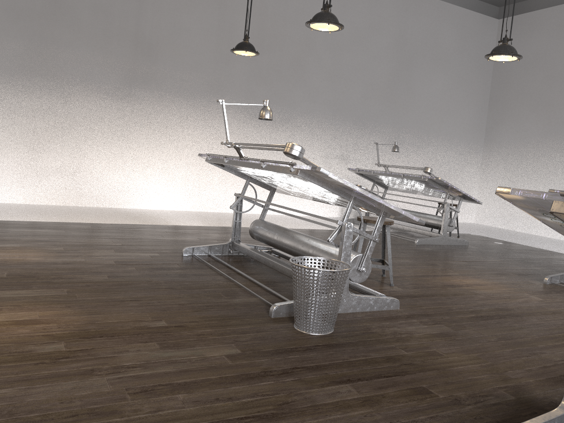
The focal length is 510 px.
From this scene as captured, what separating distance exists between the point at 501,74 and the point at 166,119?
7.12 meters

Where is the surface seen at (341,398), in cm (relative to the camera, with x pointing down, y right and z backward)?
(75, 24, -209)

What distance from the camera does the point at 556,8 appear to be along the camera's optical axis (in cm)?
950

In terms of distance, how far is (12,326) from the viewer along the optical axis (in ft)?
8.21

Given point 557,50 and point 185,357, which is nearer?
point 185,357

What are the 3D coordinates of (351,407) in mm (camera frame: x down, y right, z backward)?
(761, 272, -2031)

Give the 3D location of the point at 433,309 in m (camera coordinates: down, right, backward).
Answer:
(0.68, 1.06, -3.60)

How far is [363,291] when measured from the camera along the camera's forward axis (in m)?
3.63

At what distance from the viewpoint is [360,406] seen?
2.04m

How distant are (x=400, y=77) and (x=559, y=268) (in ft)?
16.1

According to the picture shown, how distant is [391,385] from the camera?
2269 mm

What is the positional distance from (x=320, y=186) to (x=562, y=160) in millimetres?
7941

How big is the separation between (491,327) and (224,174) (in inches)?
218

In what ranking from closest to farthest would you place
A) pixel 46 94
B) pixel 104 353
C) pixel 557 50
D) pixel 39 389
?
pixel 39 389 → pixel 104 353 → pixel 46 94 → pixel 557 50

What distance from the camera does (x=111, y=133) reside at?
7.28 meters

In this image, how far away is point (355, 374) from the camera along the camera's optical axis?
7.68 ft

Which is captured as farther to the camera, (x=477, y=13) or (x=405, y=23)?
(x=477, y=13)

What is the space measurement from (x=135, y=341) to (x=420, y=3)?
911cm

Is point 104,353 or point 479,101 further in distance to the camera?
point 479,101

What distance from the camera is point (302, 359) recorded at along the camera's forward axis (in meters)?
2.46

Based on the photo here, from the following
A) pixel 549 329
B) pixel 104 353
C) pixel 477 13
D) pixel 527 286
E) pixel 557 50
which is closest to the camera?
pixel 104 353

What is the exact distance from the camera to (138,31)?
7.26 meters

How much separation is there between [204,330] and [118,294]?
30.8 inches
